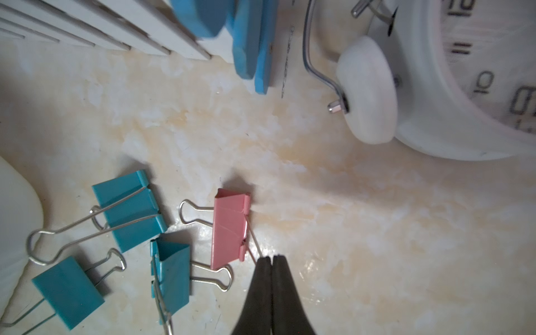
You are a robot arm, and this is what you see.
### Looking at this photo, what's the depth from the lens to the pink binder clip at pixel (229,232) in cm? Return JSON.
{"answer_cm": 13.4}

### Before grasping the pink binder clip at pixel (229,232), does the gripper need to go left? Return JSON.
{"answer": true}

